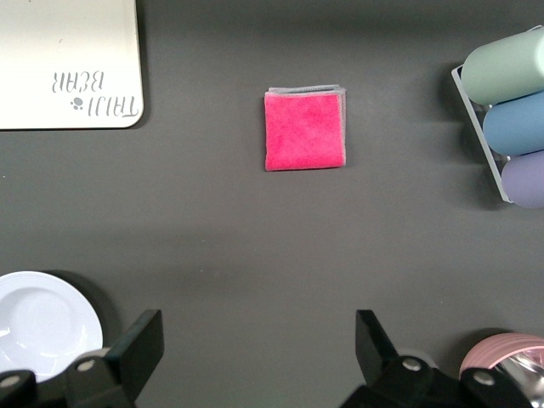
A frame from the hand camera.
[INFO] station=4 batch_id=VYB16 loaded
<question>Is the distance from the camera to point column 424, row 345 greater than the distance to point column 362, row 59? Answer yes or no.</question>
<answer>Yes</answer>
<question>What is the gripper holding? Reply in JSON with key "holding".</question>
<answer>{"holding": null}</answer>
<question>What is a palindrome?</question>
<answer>A palindrome is a word or phrase that reads the same forwards and backwards.</answer>
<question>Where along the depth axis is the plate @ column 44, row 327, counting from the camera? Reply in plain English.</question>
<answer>The photo places the plate @ column 44, row 327 at a depth of 57.7 cm.</answer>
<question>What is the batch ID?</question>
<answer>VYB16</answer>
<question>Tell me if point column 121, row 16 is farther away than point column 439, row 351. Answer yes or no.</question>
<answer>No</answer>
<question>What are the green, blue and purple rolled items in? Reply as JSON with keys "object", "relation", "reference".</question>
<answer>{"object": "green, blue and purple rolled items", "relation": "in", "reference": "white rack"}</answer>
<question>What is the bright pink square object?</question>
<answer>A folded cloth</answer>
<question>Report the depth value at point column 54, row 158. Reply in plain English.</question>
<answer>By my estimate, point column 54, row 158 is 52.7 cm from the camera.</answer>
